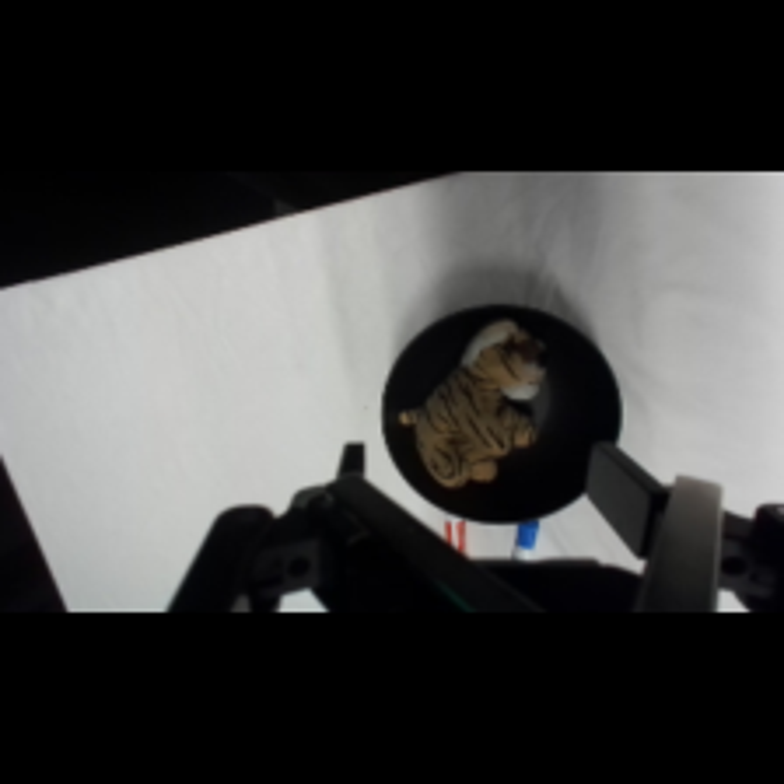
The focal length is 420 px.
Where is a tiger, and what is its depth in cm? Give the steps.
Location: (467, 425)
Opposite edges: (453, 378), (524, 445)
Size in pixels = √((524 - 453)² + (445 - 378)²) = 98 px
Actual size ≈ 7.5 cm
Depth = focal length × actual size / size in pixels = 420 × 7.5 / 98 = 32.1 cm
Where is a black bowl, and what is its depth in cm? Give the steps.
Location: (579, 407)
Opposite edges: (386, 416), (621, 416)
Size in pixels = 621 - 386 = 235 px
Actual size ≈ 17.2 cm
Depth = focal length × actual size / size in pixels = 420 × 17.2 / 235 = 30.7 cm
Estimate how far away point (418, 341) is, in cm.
31.3
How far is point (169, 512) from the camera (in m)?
0.471
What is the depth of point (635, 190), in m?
0.313
